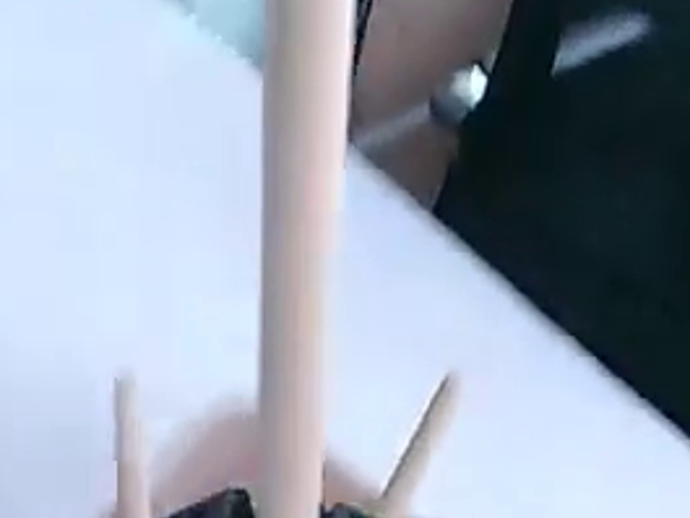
**Which is further into the scene, the spot at (110, 459) or the spot at (29, 230)?**
spot at (29, 230)

**Give me the range from the camera to the spot at (19, 35). In centimeters, please. Just the number.**
55.6

**What distance separates the spot at (84, 238) from the camera? In centimeters, please. Just the number.**
48.3

**closer one? the spot at (235, 243) / the spot at (139, 3)**
spot at (235, 243)

